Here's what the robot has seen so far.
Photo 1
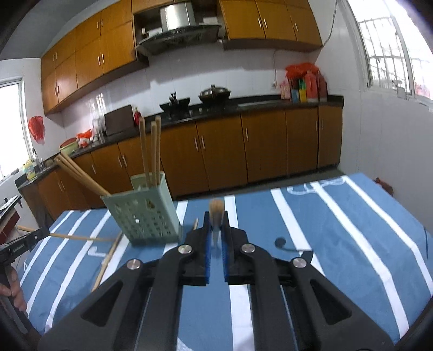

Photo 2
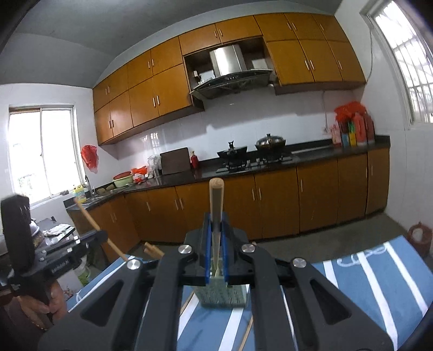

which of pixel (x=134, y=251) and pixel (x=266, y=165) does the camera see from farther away Pixel (x=134, y=251)
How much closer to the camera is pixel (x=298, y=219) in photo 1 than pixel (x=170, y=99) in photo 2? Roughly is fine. 1.29m
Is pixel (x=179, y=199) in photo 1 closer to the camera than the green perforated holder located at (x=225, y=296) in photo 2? No
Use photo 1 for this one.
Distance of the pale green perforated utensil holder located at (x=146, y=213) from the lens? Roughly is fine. 0.29m
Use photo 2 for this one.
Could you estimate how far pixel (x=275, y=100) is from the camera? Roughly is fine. 1.71m
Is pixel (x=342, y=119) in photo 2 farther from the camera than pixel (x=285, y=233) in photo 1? Yes
